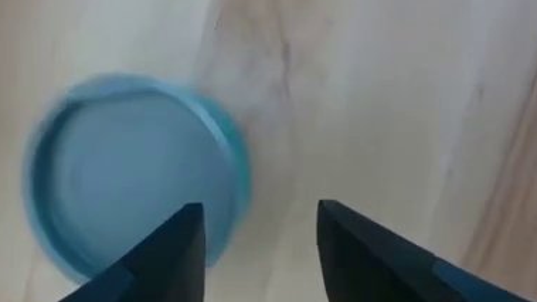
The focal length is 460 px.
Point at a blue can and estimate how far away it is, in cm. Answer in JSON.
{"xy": [135, 186], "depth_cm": 14.6}
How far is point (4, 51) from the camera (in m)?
0.18
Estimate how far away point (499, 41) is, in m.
0.14
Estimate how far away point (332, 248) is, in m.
0.10
